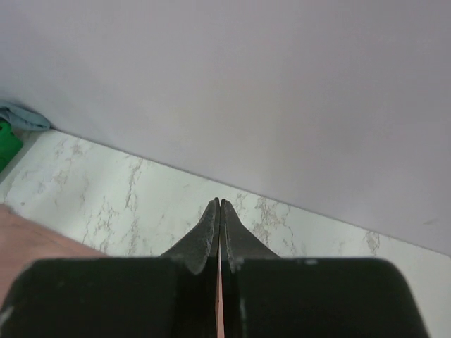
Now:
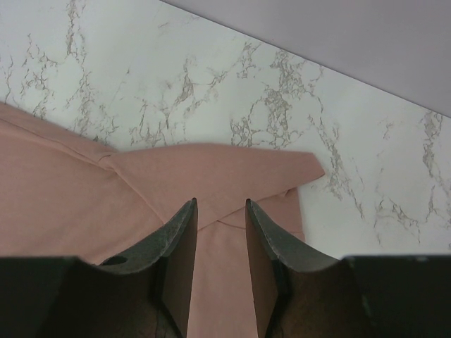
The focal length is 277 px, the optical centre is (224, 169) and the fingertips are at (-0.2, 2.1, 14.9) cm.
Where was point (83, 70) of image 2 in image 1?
[134, 216]
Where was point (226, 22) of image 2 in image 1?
[225, 182]
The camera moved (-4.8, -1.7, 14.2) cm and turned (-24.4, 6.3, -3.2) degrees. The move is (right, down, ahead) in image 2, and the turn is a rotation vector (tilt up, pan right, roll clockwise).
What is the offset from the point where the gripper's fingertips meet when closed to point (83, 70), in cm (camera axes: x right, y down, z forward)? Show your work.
Match in image 1: (134, 216)
Lens distortion: small, but the shift is too small to rely on once the turn is undone
Estimated depth ~ 31.2 cm
Right of the camera ~ -16.1 cm
Down from the camera ~ -11.4 cm
From the fingertips = (right, down, depth) - fingertips = (-16.1, -11.4, 31.2) - (-0.2, 2.1, 14.9) = (-15.9, -13.5, 16.3) cm
Between the fingers? no
